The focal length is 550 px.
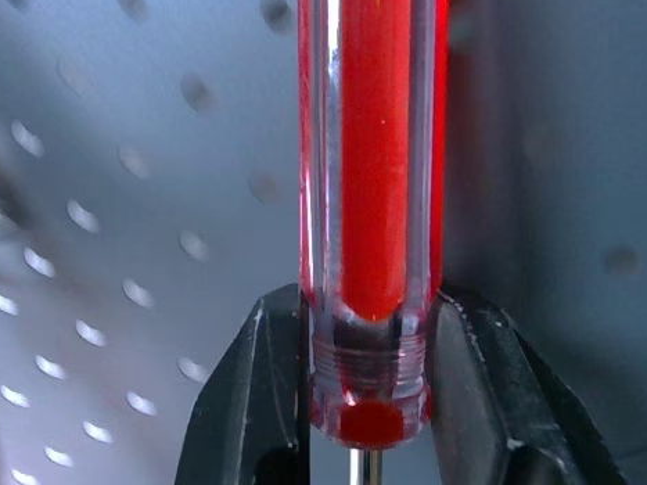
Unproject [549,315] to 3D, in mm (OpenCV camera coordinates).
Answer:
(43, 14, 104)

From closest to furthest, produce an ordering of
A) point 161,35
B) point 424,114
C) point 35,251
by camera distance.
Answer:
point 424,114, point 161,35, point 35,251

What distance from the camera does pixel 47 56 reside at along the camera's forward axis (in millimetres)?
111

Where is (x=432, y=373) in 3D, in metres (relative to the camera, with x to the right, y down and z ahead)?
(0.018, 0.022, 0.091)

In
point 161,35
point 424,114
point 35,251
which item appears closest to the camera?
point 424,114

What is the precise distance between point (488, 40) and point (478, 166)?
2.1cm

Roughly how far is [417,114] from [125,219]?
71mm

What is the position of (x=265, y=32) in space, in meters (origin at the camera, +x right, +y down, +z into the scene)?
(-0.010, -0.037, 0.097)

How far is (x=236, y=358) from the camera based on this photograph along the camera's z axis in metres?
0.078

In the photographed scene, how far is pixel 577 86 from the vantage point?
89 millimetres

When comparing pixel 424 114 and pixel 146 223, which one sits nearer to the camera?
pixel 424 114

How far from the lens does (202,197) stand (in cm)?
11.1

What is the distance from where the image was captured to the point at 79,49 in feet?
0.356

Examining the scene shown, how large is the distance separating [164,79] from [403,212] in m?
0.055

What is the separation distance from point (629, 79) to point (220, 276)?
83 millimetres

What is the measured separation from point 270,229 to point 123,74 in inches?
1.66

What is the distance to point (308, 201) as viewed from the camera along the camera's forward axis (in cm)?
8.9

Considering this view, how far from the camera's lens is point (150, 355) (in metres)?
0.130

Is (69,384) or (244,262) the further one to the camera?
(69,384)

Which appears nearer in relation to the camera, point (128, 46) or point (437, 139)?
point (437, 139)

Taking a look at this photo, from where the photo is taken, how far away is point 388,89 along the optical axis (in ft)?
0.253

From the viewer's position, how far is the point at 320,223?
87 millimetres

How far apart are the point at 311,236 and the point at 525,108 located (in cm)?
4.2
